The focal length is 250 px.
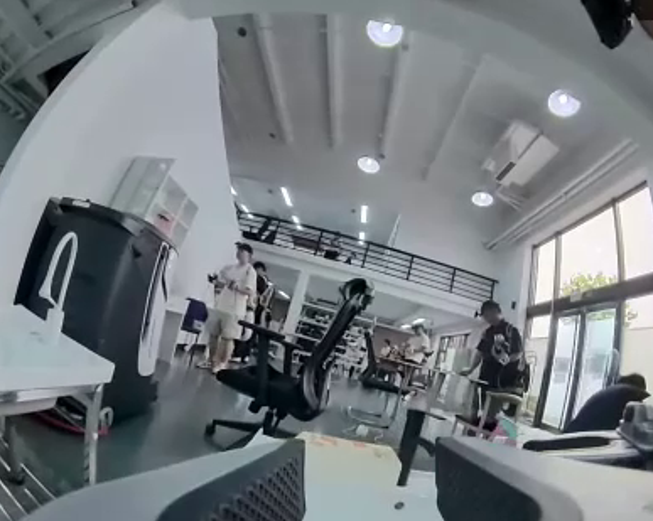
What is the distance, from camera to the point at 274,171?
24.960 ft

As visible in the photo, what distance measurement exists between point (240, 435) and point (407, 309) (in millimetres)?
6039

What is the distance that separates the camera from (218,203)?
12.772 ft

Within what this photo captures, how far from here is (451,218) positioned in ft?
22.625

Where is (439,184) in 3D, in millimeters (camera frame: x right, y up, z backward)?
(3144, 2290, -6901)

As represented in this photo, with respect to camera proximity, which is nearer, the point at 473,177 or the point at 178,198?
the point at 178,198

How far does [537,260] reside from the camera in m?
5.043

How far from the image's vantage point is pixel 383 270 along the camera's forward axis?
6.708 metres

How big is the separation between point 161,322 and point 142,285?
347mm

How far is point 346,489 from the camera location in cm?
36.2

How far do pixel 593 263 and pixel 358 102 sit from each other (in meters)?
6.130

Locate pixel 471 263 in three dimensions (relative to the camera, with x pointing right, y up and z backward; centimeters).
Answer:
(398.2, 3.0, -638.0)

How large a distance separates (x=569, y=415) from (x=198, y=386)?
5.489 metres

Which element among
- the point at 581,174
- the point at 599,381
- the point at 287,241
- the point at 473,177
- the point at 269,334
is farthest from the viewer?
the point at 287,241

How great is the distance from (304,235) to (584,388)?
24.481 feet

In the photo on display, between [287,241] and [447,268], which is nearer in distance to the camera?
[447,268]

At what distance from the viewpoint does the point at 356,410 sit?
271.9 centimetres

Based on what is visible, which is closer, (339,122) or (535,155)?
(535,155)

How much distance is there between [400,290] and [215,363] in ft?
15.431

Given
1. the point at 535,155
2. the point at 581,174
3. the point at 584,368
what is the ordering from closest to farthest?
the point at 584,368
the point at 581,174
the point at 535,155

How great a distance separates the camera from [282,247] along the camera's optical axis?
7.059 metres

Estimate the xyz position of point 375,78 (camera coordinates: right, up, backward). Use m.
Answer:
(0.896, 4.011, -5.111)

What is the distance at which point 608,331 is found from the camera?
8.067ft
